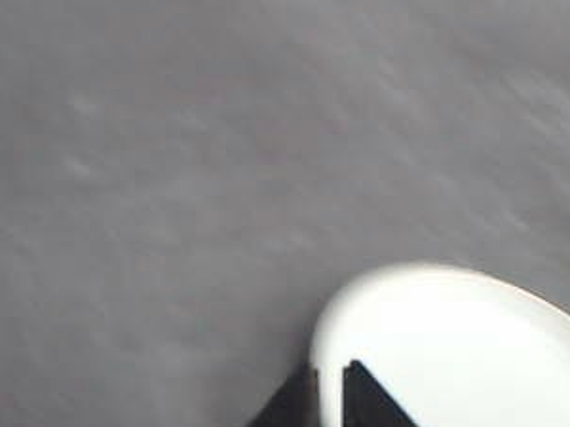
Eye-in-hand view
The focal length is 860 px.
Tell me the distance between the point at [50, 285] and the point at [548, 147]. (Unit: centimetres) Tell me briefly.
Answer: Somewhere around 42 cm.
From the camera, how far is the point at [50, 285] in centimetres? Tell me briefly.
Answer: 50 cm or so.
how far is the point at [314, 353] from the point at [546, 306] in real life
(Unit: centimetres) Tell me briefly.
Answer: Estimated: 15 cm.
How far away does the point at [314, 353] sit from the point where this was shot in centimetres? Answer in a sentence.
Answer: I'd estimate 49 cm.
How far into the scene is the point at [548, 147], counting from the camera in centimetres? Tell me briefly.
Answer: Somewhere near 71 cm.
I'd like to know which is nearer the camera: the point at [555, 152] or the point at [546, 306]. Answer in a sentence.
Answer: The point at [546, 306] is nearer.
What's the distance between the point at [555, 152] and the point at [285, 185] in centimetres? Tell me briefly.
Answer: Around 25 cm.
